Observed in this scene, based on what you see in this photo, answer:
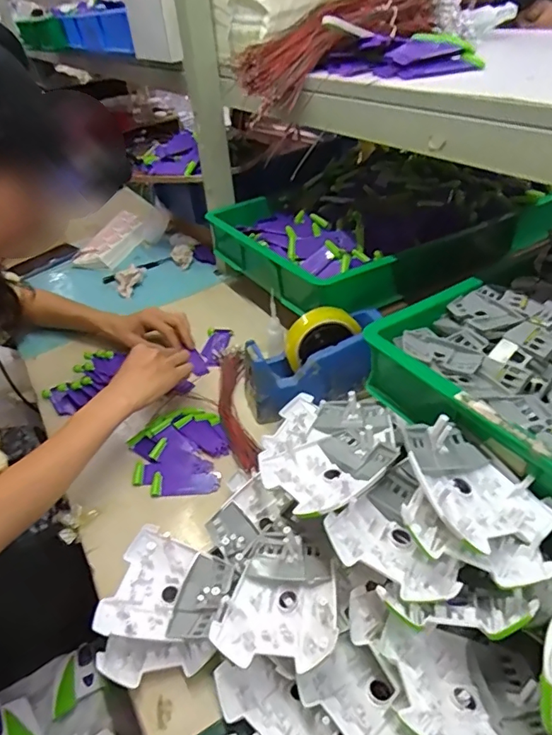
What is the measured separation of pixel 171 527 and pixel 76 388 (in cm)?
30.0

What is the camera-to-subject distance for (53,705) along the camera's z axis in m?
0.635

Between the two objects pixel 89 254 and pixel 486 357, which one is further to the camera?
pixel 89 254

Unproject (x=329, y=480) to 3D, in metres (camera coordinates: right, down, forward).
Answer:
(0.048, 0.102, 0.454)

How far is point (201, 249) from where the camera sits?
3.447 ft

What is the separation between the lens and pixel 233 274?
0.981 metres

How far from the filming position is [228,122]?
1110 mm

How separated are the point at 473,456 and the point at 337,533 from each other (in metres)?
0.133

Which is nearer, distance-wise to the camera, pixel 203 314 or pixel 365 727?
pixel 365 727

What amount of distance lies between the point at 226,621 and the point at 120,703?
0.341 m

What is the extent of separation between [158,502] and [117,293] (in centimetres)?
52.7

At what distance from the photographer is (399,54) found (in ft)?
1.831

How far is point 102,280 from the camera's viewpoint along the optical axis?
1.021m

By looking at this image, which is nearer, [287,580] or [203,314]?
[287,580]

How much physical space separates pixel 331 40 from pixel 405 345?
0.405 metres

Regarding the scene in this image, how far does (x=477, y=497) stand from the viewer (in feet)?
1.317

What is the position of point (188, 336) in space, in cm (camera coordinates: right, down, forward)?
(-14.0, -4.9, 78.8)

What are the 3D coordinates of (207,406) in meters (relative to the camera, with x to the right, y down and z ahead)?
(-0.096, 0.055, 0.689)

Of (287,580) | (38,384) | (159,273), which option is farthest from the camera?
(159,273)

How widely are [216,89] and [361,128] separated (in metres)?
0.366

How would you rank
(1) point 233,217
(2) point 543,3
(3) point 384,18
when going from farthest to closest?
(2) point 543,3
(1) point 233,217
(3) point 384,18

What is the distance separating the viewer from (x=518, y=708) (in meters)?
0.347

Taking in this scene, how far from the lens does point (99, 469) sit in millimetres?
616
